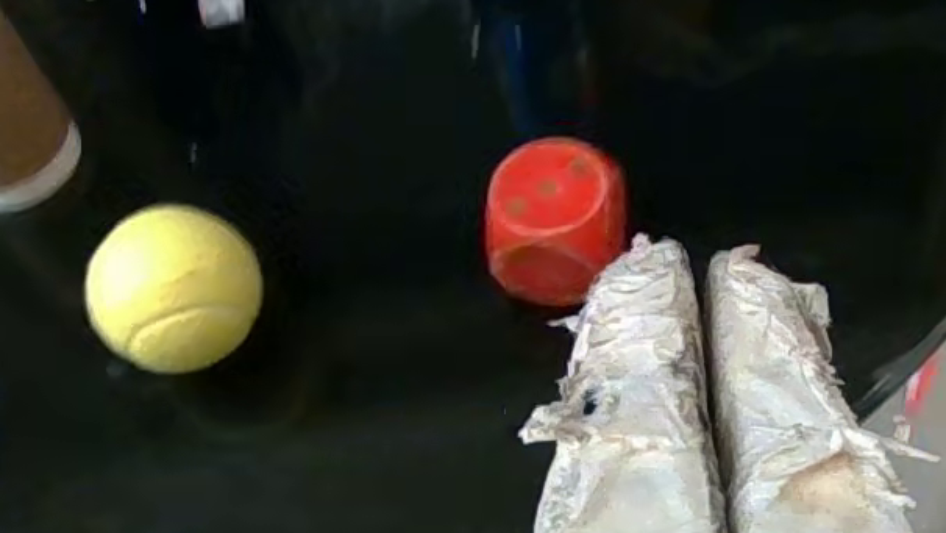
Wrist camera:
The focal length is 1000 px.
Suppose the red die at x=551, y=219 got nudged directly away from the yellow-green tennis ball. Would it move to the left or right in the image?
right
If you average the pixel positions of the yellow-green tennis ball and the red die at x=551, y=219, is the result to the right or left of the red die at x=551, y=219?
left
